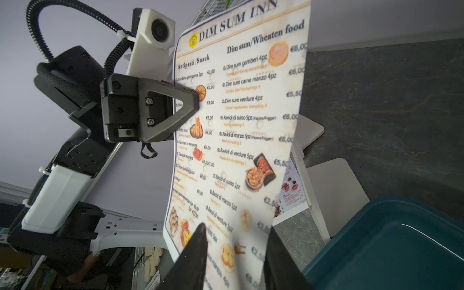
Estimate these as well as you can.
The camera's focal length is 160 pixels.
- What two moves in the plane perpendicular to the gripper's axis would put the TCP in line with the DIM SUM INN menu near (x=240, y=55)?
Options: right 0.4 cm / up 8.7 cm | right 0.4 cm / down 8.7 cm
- right 0.4 cm / up 8.7 cm
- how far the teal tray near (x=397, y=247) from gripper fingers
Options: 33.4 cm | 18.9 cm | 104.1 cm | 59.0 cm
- 33.4 cm
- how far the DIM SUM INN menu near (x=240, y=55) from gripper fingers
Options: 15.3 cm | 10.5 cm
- 10.5 cm
